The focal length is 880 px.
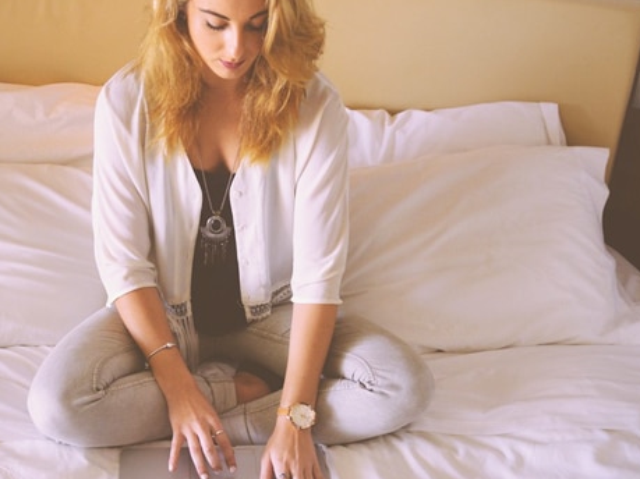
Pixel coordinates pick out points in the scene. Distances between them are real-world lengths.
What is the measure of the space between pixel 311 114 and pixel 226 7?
27 cm

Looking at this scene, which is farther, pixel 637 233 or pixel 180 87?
pixel 637 233

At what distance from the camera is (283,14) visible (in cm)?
140

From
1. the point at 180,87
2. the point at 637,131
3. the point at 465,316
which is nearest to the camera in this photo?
the point at 180,87

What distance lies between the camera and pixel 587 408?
1649 mm

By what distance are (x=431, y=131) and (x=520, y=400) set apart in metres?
0.73

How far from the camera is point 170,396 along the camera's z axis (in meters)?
1.51

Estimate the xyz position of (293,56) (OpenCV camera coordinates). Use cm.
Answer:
(-4, -31, 147)

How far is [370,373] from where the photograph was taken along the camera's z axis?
1.56 m

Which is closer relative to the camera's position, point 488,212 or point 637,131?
point 488,212

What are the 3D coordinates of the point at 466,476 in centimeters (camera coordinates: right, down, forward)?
(24, 40, 151)

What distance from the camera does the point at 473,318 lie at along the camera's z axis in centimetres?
182

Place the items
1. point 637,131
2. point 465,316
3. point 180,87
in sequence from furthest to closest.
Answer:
point 637,131
point 465,316
point 180,87

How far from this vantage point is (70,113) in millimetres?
1980

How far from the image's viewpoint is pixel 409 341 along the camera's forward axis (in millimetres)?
1787

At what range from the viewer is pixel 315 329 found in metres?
1.56

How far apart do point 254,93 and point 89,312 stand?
575mm

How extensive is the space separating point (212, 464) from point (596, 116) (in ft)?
4.39

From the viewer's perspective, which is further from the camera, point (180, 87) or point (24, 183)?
point (24, 183)

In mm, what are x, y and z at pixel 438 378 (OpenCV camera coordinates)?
(226, 266, 1721)

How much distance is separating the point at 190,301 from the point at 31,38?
2.75ft

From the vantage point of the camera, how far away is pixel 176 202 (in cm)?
159

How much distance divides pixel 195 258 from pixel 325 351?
31 cm
